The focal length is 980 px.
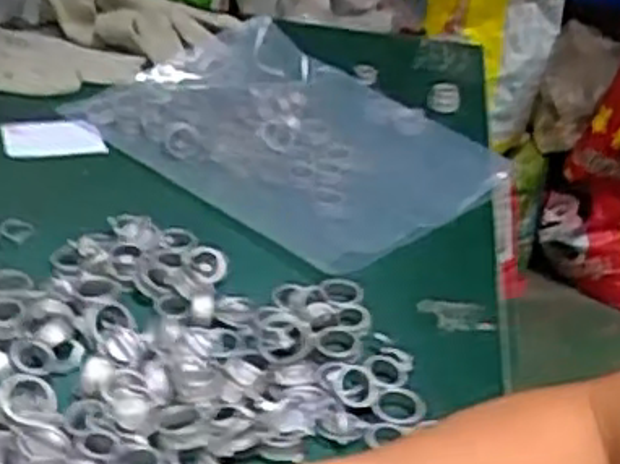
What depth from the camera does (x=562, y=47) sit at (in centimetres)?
192.7

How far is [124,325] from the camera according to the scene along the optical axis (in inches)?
21.76

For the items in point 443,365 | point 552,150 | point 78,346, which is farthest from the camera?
point 552,150

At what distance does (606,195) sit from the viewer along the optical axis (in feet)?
5.98

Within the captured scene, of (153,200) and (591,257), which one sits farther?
(591,257)

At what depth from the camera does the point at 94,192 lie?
0.69 meters

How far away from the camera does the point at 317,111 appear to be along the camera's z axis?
808 mm

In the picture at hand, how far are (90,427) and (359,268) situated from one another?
221 mm

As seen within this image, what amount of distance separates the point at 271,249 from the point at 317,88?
0.23 m

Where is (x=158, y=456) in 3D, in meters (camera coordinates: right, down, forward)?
(-0.073, 0.107, 0.459)

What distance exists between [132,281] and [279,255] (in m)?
0.10

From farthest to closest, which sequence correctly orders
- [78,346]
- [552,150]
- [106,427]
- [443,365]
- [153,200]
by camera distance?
[552,150]
[153,200]
[443,365]
[78,346]
[106,427]

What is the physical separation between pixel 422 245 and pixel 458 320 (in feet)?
0.26

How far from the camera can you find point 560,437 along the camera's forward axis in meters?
0.38

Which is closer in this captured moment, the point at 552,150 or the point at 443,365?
the point at 443,365

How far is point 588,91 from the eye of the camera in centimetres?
192.7

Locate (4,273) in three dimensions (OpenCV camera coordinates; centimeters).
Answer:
(-18.7, 2.5, 58.7)

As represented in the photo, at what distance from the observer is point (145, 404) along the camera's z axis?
0.48 m

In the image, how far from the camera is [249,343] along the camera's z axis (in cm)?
55.4

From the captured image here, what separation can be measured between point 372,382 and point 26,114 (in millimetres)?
408

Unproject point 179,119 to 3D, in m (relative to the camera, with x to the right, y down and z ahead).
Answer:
(-0.104, -0.089, 0.777)

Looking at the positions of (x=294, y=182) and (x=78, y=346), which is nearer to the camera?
(x=78, y=346)

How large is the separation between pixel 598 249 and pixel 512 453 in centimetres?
169.7
